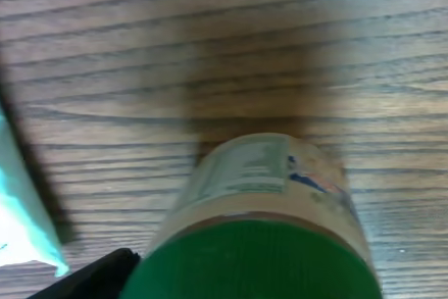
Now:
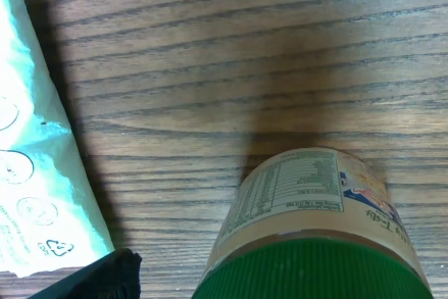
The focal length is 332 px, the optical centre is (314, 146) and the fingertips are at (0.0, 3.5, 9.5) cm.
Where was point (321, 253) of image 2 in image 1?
[252, 235]
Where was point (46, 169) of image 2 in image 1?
out of view
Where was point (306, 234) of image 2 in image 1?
[242, 216]
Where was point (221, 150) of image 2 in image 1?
[173, 137]
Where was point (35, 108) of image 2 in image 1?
out of view
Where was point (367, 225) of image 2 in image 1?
[309, 206]
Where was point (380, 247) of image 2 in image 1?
[320, 229]
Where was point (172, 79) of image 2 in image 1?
[115, 62]
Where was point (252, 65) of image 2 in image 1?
[201, 48]
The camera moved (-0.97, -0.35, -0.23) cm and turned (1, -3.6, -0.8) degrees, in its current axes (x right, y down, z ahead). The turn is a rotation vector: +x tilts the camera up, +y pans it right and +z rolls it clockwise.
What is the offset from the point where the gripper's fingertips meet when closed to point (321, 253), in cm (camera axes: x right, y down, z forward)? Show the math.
Same point in image 1: (252, 235)
Lens distortion: small
Without the rotation = (252, 235) rotated by (-1, 3.6, 0.8) degrees = (272, 240)
Shift in x = 272 - 321 = -49 px
Pixels from centre = 272 - 314 = -42 px
Depth = (focal length * move right - pixels from centre * move ahead) / shift = (332 * (-0.97) - (-42) * (-0.23)) / (-49) = (-322.04 - 9.66) / (-49) = -331.7 / (-49) = 6.8 cm
Right of the camera = (x - centre x) * depth / focal length = (321 - 314) * 6.8 / 332 = 0.1 cm
Down from the camera = (y - centre y) * depth / focal length = (253 - 146) * 6.8 / 332 = 2.2 cm
From the fingertips = (right, down, depth) - fingertips = (0.1, 2.2, 6.8) - (0.0, 3.5, 9.5) = (0.1, -1.3, -2.7) cm
Between the fingers? no
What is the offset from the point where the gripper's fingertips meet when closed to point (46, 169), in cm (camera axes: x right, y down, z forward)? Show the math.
Same point in image 1: out of view, so can't triangulate
Depth by eye ~ 11.3 cm
Right of the camera = (x - centre x) * depth / focal length = (46 - 314) * 11.3 / 332 = -9.1 cm
Down from the camera = (y - centre y) * depth / focal length = (169 - 146) * 11.3 / 332 = 0.8 cm
From the fingertips = (right, down, depth) - fingertips = (-9.1, 0.8, 11.3) - (0.0, 3.5, 9.5) = (-9.1, -2.7, 1.8) cm
Between the fingers? no
